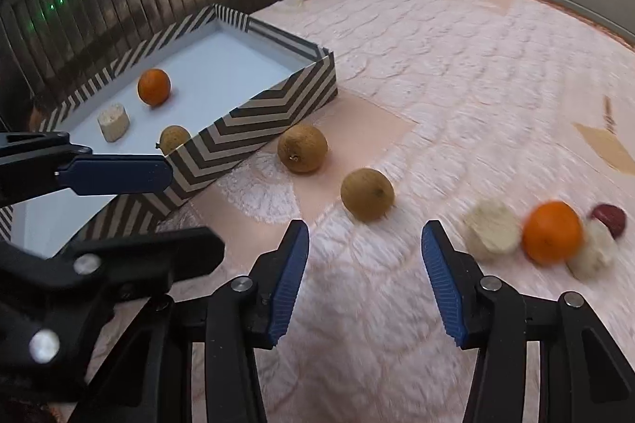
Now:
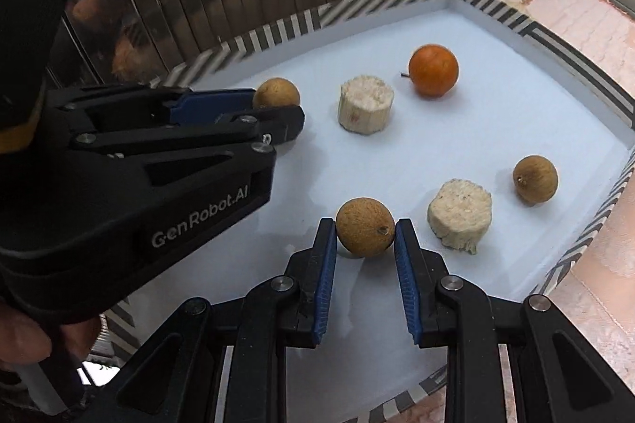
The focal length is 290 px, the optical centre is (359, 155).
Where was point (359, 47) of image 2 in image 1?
hidden
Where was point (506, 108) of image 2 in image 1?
[204, 97]
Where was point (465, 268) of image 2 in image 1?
hidden
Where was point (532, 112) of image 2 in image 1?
[225, 93]
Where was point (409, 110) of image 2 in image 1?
[142, 120]
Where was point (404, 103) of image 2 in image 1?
[142, 116]
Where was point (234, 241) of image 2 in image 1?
[57, 215]
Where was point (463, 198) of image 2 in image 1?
hidden
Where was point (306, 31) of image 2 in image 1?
[109, 83]
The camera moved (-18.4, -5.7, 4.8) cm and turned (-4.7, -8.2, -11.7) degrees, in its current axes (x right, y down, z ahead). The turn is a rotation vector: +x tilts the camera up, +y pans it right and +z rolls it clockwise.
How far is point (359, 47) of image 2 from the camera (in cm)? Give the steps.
Same point in image 1: hidden, so can't triangulate
Depth ≈ 22.5 cm
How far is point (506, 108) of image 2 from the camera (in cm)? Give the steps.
Same point in image 1: (204, 97)
Lens distortion: too large to triangulate
Depth ≈ 17.7 cm
